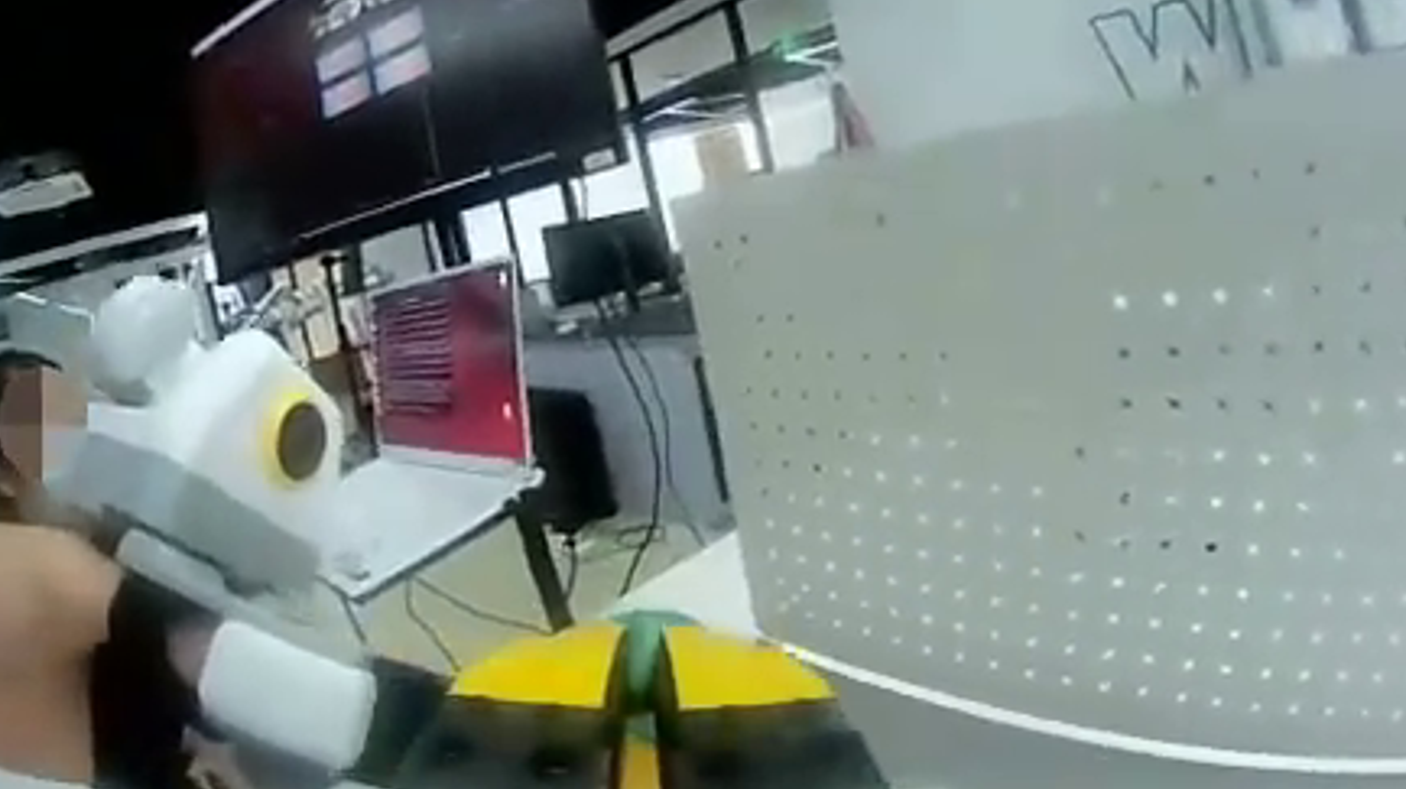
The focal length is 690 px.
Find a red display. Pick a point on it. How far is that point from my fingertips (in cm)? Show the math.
Where the fingertips would meet: at (687, 587), depth ≈ 12.8 cm
Red display: at (446, 352), depth ≈ 82.9 cm
Forward = object depth - fingertip depth = 82.9 - 12.8 = 70.1 cm
Right of the fingertips ≈ -23.8 cm
Down from the fingertips ≈ 0.1 cm
Total distance = sqrt(forward^2 + right^2 + down^2) = sqrt(70.1^2 + (-23.8)^2 + 0.1^2) = 74.0 cm
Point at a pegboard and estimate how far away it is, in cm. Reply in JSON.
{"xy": [1183, 420], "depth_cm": 24.3}
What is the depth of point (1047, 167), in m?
0.278
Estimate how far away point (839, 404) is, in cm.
41.1
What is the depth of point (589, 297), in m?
3.034
